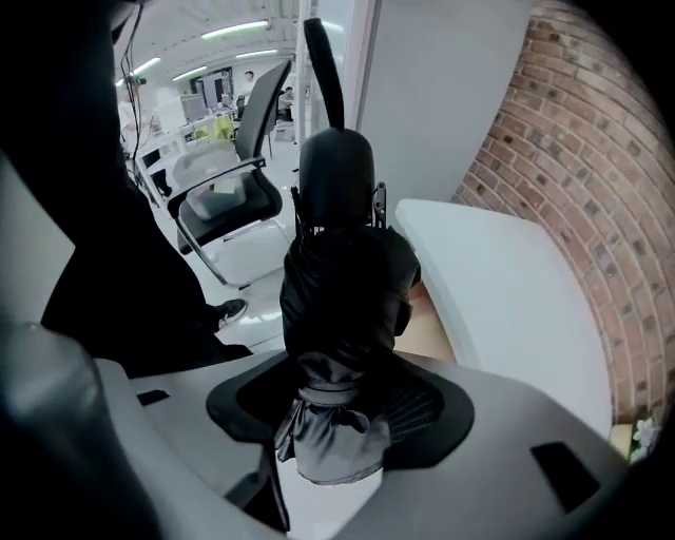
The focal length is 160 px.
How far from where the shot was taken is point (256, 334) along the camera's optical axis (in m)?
0.67

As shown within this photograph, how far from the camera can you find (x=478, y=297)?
4.36 inches

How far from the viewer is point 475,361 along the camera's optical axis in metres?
0.09

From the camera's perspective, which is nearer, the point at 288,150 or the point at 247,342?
the point at 247,342

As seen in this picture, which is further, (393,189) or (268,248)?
(268,248)

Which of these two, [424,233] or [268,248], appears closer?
[424,233]

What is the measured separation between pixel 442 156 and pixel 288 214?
989 mm

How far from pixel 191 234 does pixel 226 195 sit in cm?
18.5

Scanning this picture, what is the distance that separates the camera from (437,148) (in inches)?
14.46

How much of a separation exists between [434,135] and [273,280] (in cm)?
91.1

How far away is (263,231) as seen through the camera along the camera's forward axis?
984mm

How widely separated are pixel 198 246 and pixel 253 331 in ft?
1.46

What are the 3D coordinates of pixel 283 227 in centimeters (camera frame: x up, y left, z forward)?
(29.3, 37.2, 103.2)

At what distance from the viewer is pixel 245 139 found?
1.526 ft

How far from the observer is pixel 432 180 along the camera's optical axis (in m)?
0.47

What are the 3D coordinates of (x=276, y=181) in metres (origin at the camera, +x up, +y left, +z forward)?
(0.812, 0.560, 1.300)

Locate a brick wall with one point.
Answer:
(591,212)

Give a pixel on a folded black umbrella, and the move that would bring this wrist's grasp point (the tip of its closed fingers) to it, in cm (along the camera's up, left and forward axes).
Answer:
(338,286), offset (4.6, -0.7, -3.7)

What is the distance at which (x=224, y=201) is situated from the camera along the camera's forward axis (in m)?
0.49
